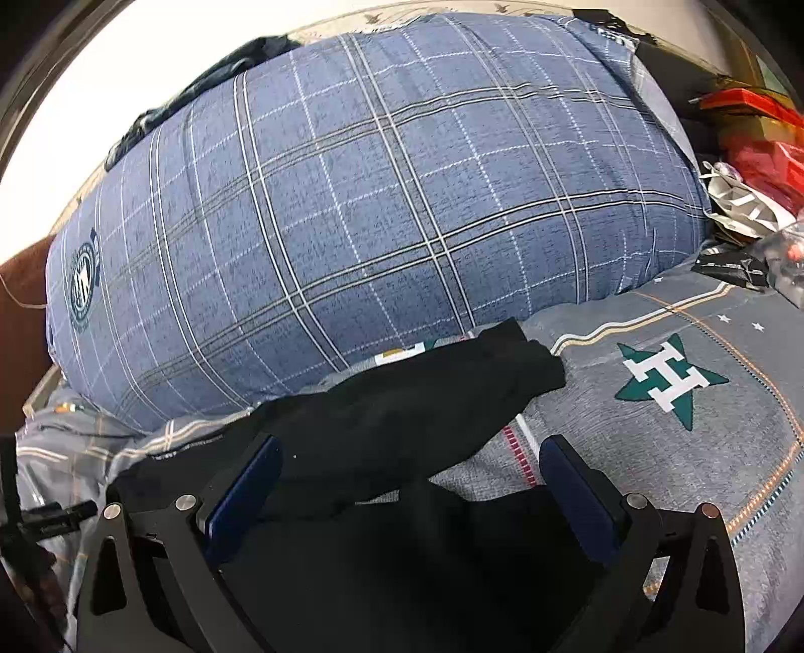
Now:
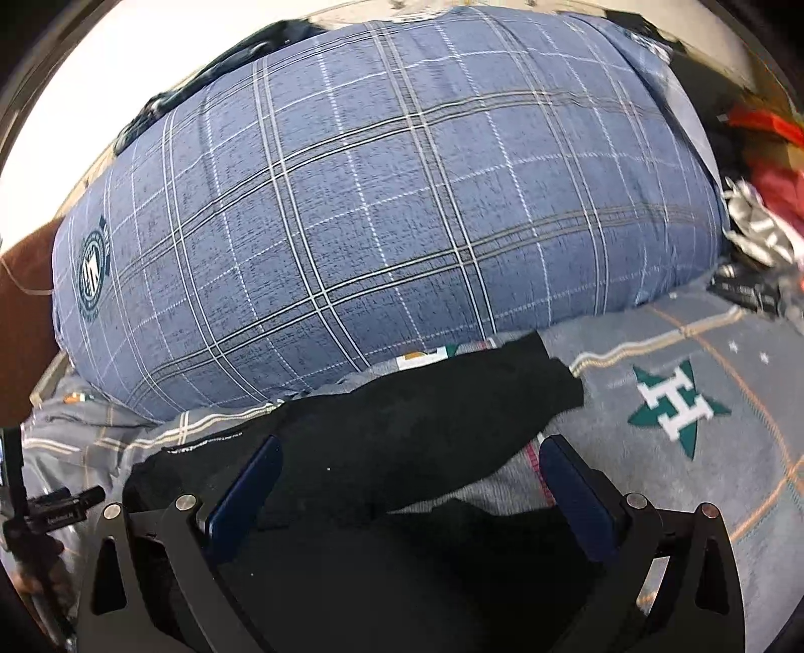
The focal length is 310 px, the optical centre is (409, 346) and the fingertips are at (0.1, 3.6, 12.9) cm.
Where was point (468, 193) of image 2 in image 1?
[437, 187]
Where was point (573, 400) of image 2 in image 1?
[554, 380]
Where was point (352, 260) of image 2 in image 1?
[326, 258]
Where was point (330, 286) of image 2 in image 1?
[305, 285]
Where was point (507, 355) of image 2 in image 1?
[484, 342]
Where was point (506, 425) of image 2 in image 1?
[485, 411]
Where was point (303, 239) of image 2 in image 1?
[279, 241]
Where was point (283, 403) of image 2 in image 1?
[261, 405]
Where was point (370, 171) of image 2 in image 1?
[341, 172]
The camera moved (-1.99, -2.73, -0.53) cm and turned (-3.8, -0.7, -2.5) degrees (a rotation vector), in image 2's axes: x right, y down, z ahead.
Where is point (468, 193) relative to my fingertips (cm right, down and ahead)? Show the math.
Same point in image 1: (437, 187)
Lens distortion: noticeable, but triangulation still works here
Without the rotation = (437, 187) rotated by (3.8, 0.7, 2.5) degrees = (450, 161)
Shift in y = 161 − 193 = -32 px
Pixels from centre = 161 − 346 = -185 px
Depth = (focal length × move down − pixels from centre × move ahead) ÷ shift = (310 × (-2.73) − (-185) × (-0.53)) ÷ (-32) = (-846.3 − 98.05) ÷ (-32) = -944.35 ÷ (-32) = 29.5 cm
Right of the camera ≈ 6.2 cm
Down from the camera ≈ -16.2 cm
From the fingertips = (right, down, depth) − fingertips = (6.2, -16.2, 29.5) − (0.1, 3.6, 12.9) = (6.1, -19.8, 16.6) cm
Would closing now pinch that exact spot? no
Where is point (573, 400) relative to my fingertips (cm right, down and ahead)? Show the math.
Same point in image 1: (554, 380)
Lens distortion: too large to triangulate
Depth by eye ≈ 22.1 cm
Right of the camera ≈ 13.1 cm
Down from the camera ≈ 4.3 cm
From the fingertips = (right, down, depth) − fingertips = (13.1, 4.3, 22.1) − (0.1, 3.6, 12.9) = (13.0, 0.7, 9.2) cm
Would closing now pinch that exact spot? no
